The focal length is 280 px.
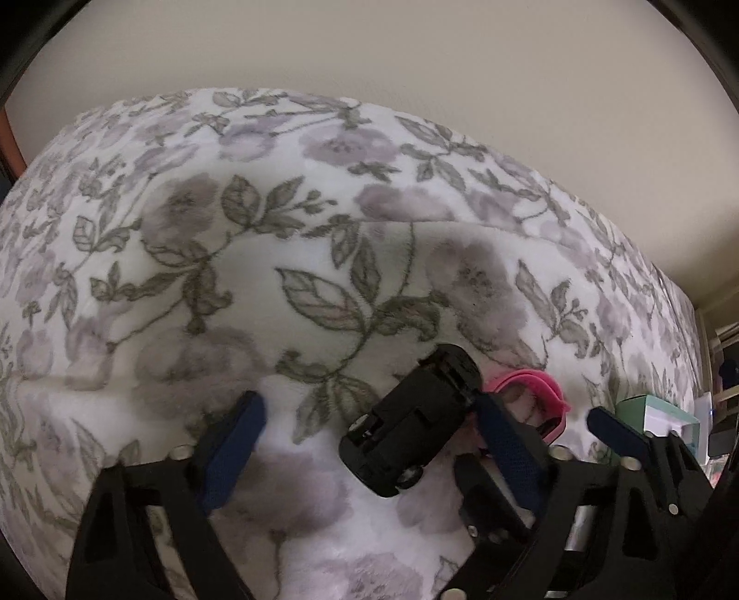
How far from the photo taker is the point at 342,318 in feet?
0.47

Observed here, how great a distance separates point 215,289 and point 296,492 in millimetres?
110

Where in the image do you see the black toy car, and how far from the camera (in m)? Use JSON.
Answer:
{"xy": [410, 424], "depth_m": 0.105}

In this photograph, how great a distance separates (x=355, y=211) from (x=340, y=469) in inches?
5.75

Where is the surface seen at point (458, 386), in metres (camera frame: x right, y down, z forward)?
(0.039, 0.030, 0.117)

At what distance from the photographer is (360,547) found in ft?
0.34

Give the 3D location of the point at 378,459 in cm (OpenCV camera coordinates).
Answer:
(0.4, 5.3, 9.8)

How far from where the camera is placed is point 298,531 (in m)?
0.10

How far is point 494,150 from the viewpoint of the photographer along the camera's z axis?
234 mm

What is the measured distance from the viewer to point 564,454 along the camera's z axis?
65 millimetres

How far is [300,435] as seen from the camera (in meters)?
0.12

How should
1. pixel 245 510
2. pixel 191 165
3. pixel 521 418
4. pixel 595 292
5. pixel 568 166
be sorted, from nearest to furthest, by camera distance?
pixel 245 510
pixel 521 418
pixel 191 165
pixel 595 292
pixel 568 166

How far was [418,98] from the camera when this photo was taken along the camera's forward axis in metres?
0.22

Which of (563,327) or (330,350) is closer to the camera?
(330,350)

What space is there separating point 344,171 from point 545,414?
21.0cm

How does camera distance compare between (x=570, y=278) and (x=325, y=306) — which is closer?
(x=325, y=306)

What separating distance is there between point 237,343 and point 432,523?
0.13m

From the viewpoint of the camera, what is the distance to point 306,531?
0.10 metres
